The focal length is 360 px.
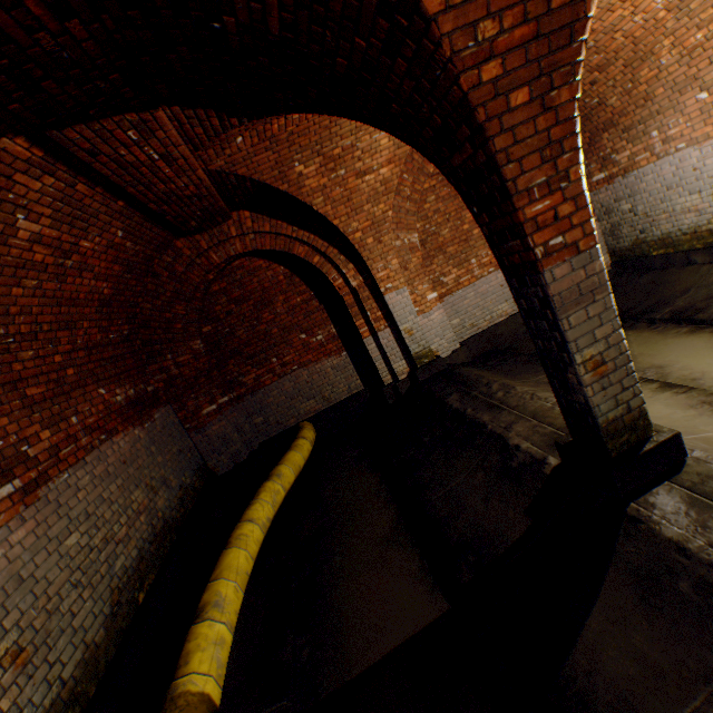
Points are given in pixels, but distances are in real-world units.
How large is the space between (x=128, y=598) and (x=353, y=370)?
17.4ft

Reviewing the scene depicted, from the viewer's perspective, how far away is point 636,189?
21.8 ft

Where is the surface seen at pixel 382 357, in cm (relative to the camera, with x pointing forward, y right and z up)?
(743, 55, -1)

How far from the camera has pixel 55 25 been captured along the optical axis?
6.40 ft

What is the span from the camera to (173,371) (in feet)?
21.7

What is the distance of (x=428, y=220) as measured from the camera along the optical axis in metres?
7.49

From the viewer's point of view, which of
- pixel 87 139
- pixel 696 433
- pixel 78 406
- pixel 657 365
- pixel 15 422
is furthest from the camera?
pixel 657 365

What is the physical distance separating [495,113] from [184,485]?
6.34 m

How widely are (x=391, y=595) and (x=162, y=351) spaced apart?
554 centimetres

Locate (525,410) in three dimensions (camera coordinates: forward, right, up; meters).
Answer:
(4.39, 2.08, -0.67)

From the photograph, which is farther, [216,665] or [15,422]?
[15,422]

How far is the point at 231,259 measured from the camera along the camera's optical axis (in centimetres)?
689

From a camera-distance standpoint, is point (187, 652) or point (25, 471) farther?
point (25, 471)

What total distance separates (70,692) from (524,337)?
28.3ft

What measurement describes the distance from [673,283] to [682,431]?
452 cm

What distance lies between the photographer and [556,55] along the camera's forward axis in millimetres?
2104

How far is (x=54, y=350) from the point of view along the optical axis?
4.11 metres

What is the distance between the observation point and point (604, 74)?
18.9 feet

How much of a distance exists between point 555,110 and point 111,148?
3511 mm

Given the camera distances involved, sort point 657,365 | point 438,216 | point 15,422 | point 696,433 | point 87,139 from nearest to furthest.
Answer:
1. point 87,139
2. point 696,433
3. point 15,422
4. point 657,365
5. point 438,216

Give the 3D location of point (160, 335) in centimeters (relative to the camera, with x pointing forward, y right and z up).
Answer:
(651, -357, 38)

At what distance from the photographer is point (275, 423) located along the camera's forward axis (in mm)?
7805

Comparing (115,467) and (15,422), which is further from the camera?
(115,467)
